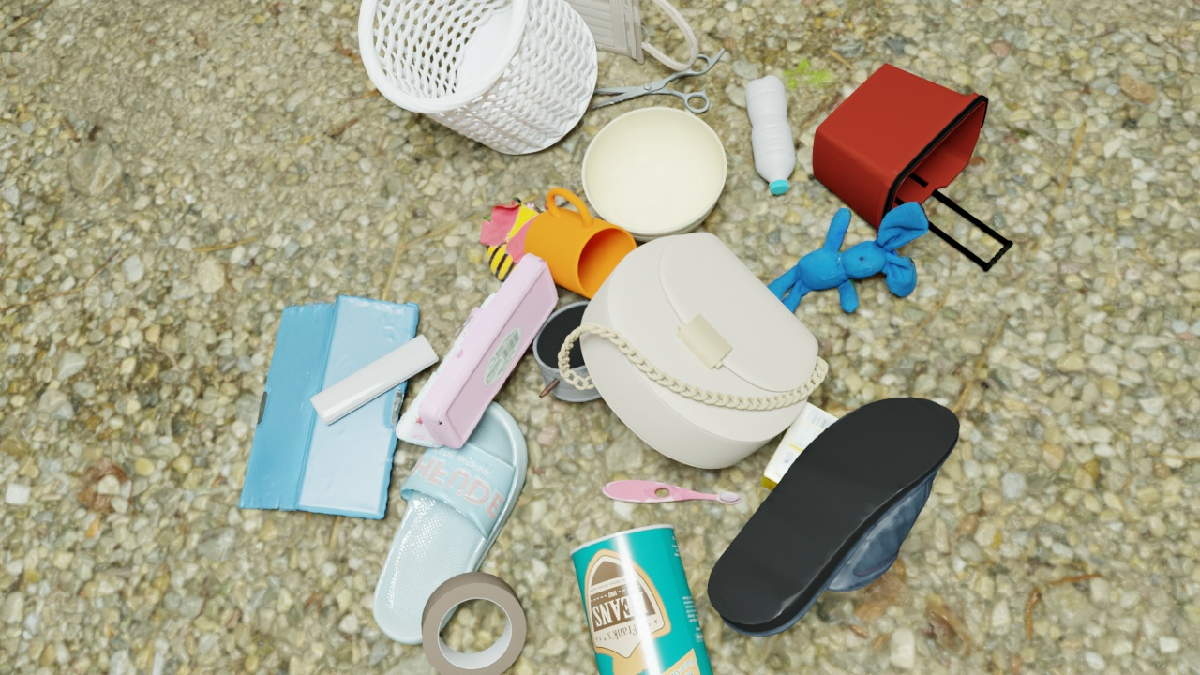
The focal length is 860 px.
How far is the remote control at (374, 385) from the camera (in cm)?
87.5
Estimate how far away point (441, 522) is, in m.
0.79
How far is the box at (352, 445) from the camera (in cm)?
89.5
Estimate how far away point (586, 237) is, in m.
0.83
